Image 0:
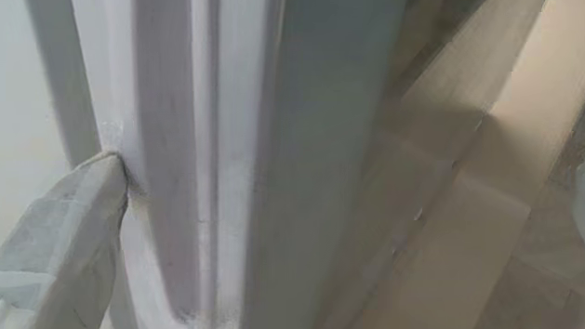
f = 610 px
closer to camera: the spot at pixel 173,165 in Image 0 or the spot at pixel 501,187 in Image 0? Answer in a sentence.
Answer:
Between the spot at pixel 173,165 in Image 0 and the spot at pixel 501,187 in Image 0, the lens is nearest to the spot at pixel 173,165 in Image 0.
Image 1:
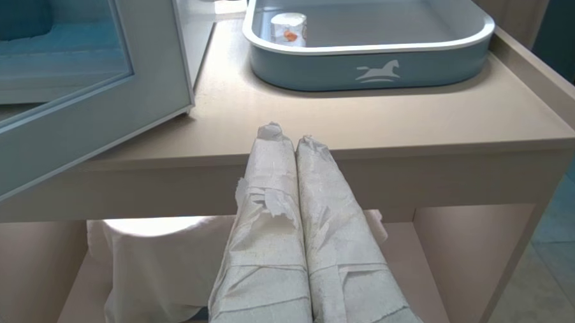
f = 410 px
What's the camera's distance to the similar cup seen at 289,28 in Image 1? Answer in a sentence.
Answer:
The distance between the lens and the similar cup seen at 289,28 in Image 1 is 0.585 m.
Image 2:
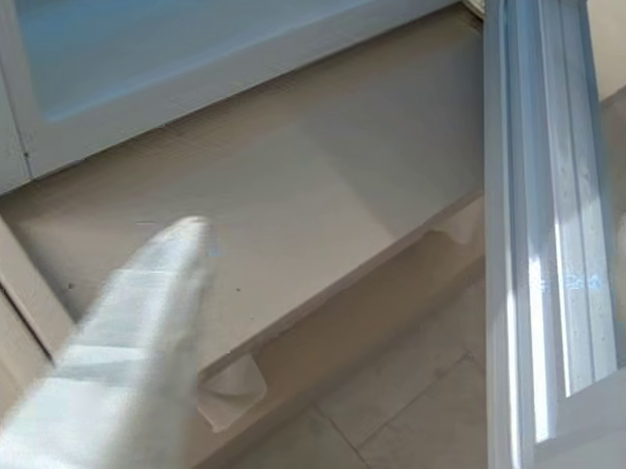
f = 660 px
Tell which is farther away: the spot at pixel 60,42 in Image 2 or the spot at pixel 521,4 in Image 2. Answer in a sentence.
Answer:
Between the spot at pixel 60,42 in Image 2 and the spot at pixel 521,4 in Image 2, the object deeper in the scene is the spot at pixel 521,4 in Image 2.
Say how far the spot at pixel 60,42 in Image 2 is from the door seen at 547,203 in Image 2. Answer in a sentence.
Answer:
The distance separating the spot at pixel 60,42 in Image 2 and the door seen at 547,203 in Image 2 is roughly 0.259 m.
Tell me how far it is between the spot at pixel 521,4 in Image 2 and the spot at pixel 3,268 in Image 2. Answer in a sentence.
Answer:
The spot at pixel 3,268 in Image 2 lies at a distance from the spot at pixel 521,4 in Image 2 of about 0.338 m.
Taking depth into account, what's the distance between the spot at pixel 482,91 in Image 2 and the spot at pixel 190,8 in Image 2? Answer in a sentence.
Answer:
Between the spot at pixel 482,91 in Image 2 and the spot at pixel 190,8 in Image 2, the distance is 0.211 m.
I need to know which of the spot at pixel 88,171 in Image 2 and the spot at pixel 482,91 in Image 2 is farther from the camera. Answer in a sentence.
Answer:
Comparing the spot at pixel 482,91 in Image 2 and the spot at pixel 88,171 in Image 2, the more distant object is the spot at pixel 482,91 in Image 2.
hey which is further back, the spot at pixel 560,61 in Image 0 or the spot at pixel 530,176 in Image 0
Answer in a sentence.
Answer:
Seen from the camera, of the spot at pixel 560,61 in Image 0 and the spot at pixel 530,176 in Image 0 the further one is the spot at pixel 560,61 in Image 0.
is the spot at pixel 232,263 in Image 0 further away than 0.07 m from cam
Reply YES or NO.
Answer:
YES.
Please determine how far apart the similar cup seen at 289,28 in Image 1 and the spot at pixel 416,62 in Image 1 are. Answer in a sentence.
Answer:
The similar cup seen at 289,28 in Image 1 and the spot at pixel 416,62 in Image 1 are 0.176 m apart.
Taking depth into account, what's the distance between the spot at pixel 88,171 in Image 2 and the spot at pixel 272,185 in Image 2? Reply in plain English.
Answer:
Straight-line distance, the spot at pixel 88,171 in Image 2 to the spot at pixel 272,185 in Image 2: 0.098 m.
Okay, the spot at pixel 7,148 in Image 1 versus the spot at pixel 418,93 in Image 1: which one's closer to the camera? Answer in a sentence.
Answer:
Of the spot at pixel 7,148 in Image 1 and the spot at pixel 418,93 in Image 1, the lower depth value goes to the spot at pixel 7,148 in Image 1.
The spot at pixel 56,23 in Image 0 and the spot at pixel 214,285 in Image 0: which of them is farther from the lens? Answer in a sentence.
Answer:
As for the spot at pixel 56,23 in Image 0 and the spot at pixel 214,285 in Image 0, the farther away is the spot at pixel 214,285 in Image 0.
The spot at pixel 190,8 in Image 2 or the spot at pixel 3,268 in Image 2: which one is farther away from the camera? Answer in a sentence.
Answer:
Between the spot at pixel 190,8 in Image 2 and the spot at pixel 3,268 in Image 2, the one lying at greater depth is the spot at pixel 190,8 in Image 2.
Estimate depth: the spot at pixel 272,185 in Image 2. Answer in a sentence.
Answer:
The distance between the camera and the spot at pixel 272,185 in Image 2 comes out to 0.383 m.
